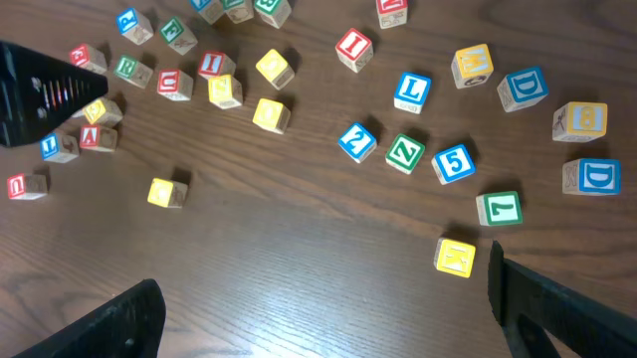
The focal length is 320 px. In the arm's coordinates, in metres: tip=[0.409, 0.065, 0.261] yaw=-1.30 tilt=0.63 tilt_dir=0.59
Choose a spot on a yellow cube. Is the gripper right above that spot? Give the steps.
Yellow cube: at (454, 252)
Spot straight below the gripper: (370, 249)
Gap right in the image ≈ 0.080 m
Gap up in the image ≈ 0.000 m
Image right, in the arm's axes = (cos(yaw), sin(yaw)) = (cos(-1.30), sin(-1.30)) = (0.267, -0.964)
Image up, in the arm's axes = (-sin(yaw), cos(yaw)) = (0.964, 0.267)
Move = gap right × image right + gap up × image up = 0.080 × (0.267, -0.964) + 0.000 × (0.964, 0.267) = (0.021, -0.077) m
New position = tip + move = (0.409, 0.065) + (0.021, -0.077) = (0.430, -0.012) m
Distance to move = √(0.021² + (-0.077)²) = 0.080 m
Lined up (within 0.02 m)? 0.080 ≥ 0.02, so no
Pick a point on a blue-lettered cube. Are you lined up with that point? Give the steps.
Blue-lettered cube: at (356, 142)
Spot straight below the gripper: (370, 249)
Gap right in the image ≈ -0.010 m
Gap up in the image ≈ 0.110 m
Image right, in the arm's axes = (cos(yaw), sin(yaw)) = (cos(-1.30), sin(-1.30)) = (0.267, -0.964)
Image up, in the arm's axes = (-sin(yaw), cos(yaw)) = (0.964, 0.267)
Move = gap right × image right + gap up × image up = -0.010 × (0.267, -0.964) + 0.110 × (0.964, 0.267) = (0.103, 0.039) m
New position = tip + move = (0.409, 0.065) + (0.103, 0.039) = (0.512, 0.104) m
Distance to move = √(0.103² + 0.039²) = 0.110 m
Lined up (within 0.02 m)? 0.110 ≥ 0.02, so no
